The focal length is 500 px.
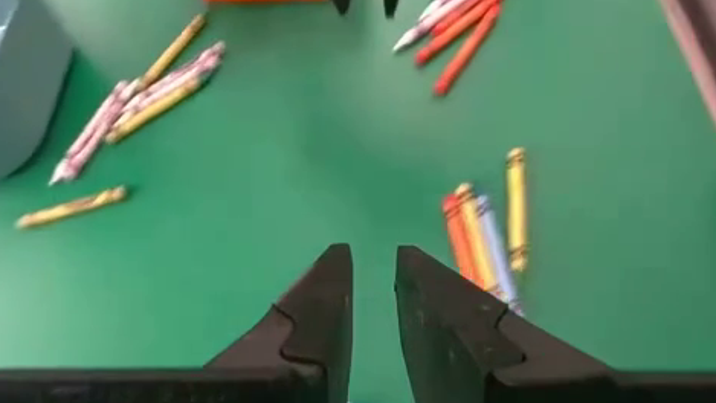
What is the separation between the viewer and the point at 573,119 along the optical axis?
1.089 feet

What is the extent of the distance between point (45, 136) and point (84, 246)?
0.108 metres

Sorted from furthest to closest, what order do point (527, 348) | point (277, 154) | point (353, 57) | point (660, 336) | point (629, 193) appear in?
point (353, 57), point (277, 154), point (629, 193), point (660, 336), point (527, 348)

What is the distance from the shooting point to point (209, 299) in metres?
0.308

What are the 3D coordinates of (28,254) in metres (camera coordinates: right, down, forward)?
(-0.231, 0.037, 0.333)

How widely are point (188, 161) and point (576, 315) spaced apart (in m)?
0.268

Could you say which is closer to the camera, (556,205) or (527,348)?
(527,348)

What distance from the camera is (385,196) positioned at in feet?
1.063

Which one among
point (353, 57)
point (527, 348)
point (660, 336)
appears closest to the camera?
point (527, 348)

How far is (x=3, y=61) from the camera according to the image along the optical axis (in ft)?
1.025

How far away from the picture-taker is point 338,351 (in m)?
0.066

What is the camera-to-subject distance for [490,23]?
0.365 meters

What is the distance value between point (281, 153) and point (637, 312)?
0.236 m

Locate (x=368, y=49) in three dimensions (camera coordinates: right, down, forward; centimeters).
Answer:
(0.8, -11.5, 37.1)

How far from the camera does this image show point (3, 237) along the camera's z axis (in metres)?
0.340

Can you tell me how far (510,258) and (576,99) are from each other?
0.406 ft

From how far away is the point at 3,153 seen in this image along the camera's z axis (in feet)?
1.097

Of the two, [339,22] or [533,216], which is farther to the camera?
[339,22]

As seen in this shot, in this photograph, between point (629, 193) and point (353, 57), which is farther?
point (353, 57)

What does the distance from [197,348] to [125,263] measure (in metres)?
0.080

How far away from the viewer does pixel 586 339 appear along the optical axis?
279mm

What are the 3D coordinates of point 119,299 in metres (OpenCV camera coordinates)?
(-0.154, 0.064, 0.313)

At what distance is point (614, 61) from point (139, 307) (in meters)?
0.358
